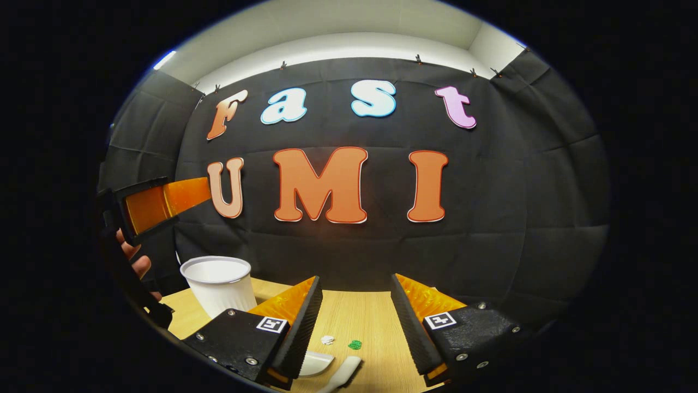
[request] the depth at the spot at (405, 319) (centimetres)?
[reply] 8 centimetres
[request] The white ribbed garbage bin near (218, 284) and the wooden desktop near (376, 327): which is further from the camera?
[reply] the wooden desktop
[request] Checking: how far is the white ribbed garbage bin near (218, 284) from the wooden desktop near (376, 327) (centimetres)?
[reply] 50 centimetres
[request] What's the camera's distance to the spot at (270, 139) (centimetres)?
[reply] 64 centimetres
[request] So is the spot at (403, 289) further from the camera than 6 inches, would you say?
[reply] no
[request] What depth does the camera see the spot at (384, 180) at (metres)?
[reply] 0.62 metres
